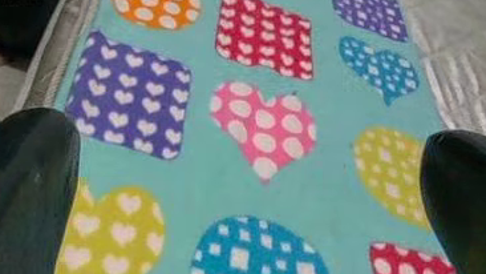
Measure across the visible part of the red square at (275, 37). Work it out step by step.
Actual size ≈ 12.7 cm
Edges: (219, 22), (312, 47)
Size in the image = √((312 - 219)² + (47 - 22)²) = 96 px
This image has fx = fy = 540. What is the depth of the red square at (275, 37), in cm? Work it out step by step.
Depth = focal length · actual size / size in the image = 540 · 12.7 / 96 = 71.4 cm
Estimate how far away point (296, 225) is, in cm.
50.3
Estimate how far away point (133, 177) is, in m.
0.468
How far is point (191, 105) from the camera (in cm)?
55.5
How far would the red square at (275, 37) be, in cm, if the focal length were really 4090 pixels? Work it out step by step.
Depth = focal length · actual size / size in the image = 4090 · 12.7 / 96 = 541.1 cm
